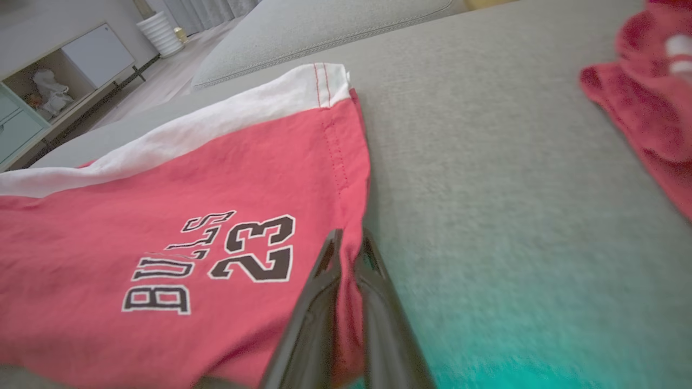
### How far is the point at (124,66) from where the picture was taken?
2159 millimeters

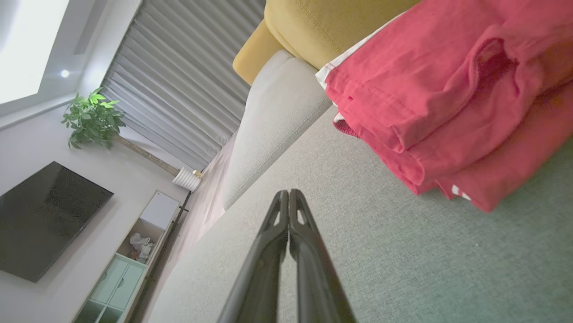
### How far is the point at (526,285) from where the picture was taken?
112 millimeters

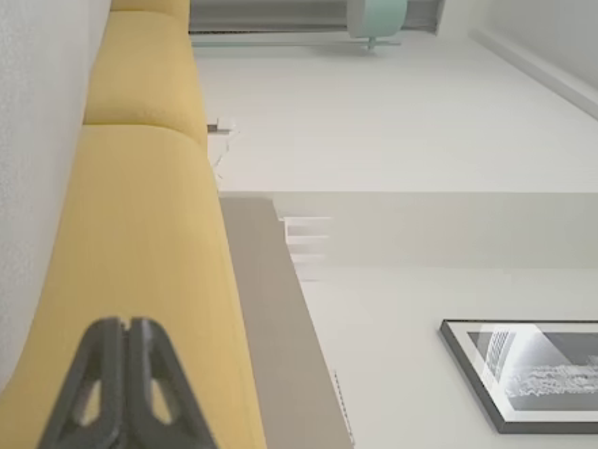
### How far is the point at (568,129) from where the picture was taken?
2887 millimeters

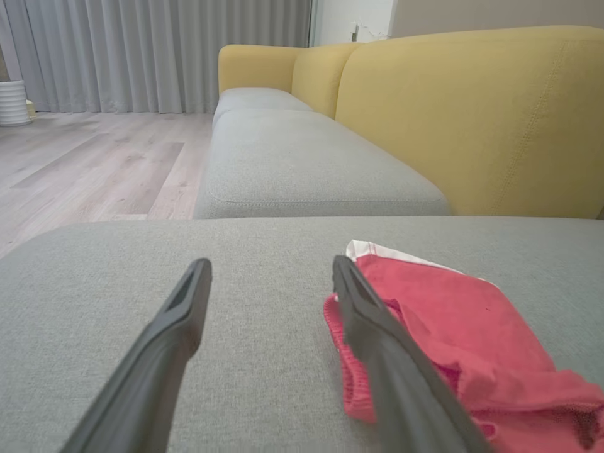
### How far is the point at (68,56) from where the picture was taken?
2973 millimeters

